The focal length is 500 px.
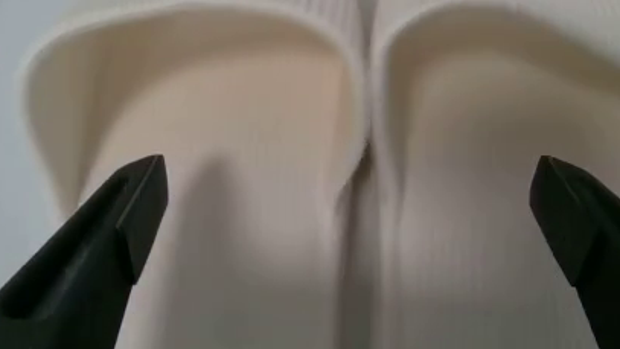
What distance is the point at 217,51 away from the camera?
7.36 inches

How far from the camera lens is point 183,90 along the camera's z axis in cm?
18.3

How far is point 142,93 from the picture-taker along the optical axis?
184 millimetres

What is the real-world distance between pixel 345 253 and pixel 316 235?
1.1cm

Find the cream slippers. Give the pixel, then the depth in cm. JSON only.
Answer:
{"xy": [291, 160], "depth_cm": 16.6}

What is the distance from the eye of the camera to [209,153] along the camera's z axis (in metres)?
0.169

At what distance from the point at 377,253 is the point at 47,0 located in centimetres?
19.2

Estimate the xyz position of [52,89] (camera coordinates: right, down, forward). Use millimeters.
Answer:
(-87, -29, 172)

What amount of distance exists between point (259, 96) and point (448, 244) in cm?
8.1

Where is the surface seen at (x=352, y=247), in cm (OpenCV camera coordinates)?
(1.3, 2.3, 15.6)

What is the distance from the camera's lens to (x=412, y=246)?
151 millimetres

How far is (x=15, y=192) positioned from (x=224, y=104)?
8.2 centimetres

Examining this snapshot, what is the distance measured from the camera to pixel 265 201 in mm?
160

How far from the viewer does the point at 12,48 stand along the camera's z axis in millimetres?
221

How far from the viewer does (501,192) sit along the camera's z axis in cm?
15.5
